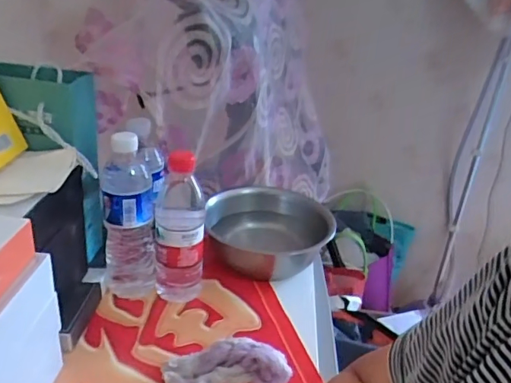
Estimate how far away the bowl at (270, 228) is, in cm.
77.1
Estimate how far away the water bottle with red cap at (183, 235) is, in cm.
65.1
